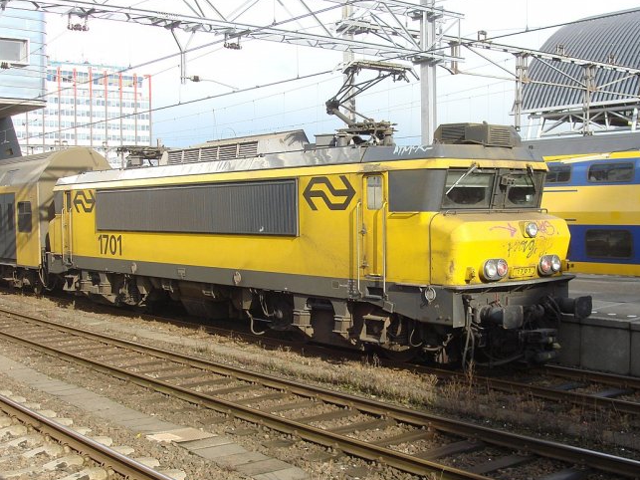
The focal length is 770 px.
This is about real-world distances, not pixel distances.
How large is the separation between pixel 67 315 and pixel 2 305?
3206 mm

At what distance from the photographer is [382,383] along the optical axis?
33.6 feet

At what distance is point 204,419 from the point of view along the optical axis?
30.1ft

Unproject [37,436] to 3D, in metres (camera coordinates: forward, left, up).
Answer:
(8.37, 3.07, -2.14)

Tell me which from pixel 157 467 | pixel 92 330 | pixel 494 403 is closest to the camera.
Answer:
pixel 157 467

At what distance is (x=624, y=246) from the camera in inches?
754

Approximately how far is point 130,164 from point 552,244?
9724 millimetres

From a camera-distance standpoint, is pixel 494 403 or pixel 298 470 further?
pixel 494 403

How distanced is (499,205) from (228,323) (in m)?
7.55

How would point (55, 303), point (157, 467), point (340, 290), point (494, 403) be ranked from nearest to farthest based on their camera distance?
point (157, 467) < point (494, 403) < point (340, 290) < point (55, 303)

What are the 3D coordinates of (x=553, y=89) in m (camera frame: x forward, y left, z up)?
(66.88, -20.52, 13.23)

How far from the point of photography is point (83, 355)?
43.9 ft

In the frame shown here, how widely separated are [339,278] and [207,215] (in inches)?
147

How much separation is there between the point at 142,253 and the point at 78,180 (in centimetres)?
370

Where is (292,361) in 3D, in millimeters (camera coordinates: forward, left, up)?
(12294, 447, -1962)

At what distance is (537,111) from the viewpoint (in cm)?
5157

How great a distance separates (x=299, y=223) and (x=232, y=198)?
1856 mm

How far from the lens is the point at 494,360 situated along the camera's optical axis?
1099cm

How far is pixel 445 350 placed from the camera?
433 inches

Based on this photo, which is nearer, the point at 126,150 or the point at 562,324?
the point at 562,324

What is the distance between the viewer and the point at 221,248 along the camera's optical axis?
13.8 meters

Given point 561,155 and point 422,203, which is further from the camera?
point 561,155

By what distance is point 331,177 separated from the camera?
11.5 meters
